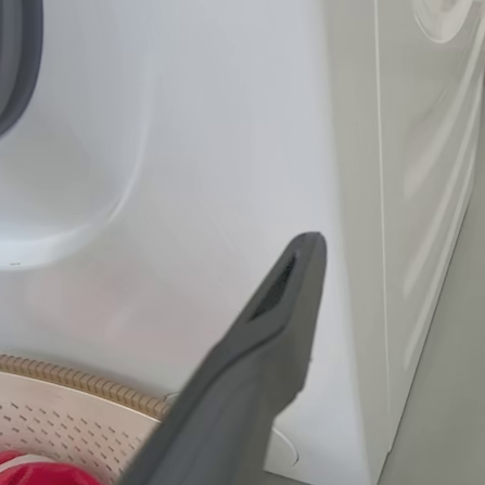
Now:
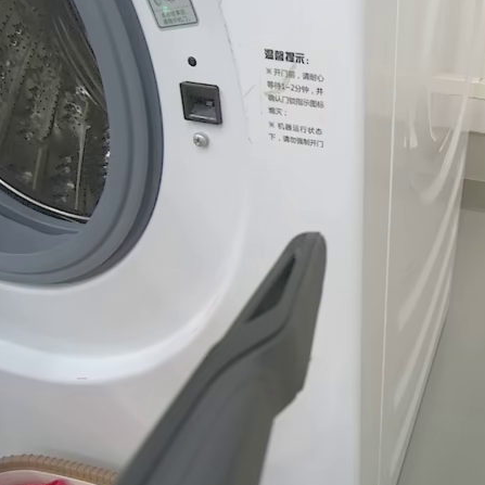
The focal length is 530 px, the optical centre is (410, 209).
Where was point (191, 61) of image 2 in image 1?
out of view
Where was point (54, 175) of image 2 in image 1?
hidden
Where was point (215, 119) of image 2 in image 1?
out of view
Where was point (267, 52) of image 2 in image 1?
out of view
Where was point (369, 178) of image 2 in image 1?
out of view
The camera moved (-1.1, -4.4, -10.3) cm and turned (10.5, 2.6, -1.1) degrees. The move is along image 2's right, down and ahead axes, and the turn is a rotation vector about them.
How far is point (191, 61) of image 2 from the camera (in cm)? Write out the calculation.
Same point in image 1: out of view, so can't triangulate
Estimated depth ≈ 28.7 cm
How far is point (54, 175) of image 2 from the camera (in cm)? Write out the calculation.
Same point in image 1: hidden, so can't triangulate
Estimated depth ≈ 65.1 cm
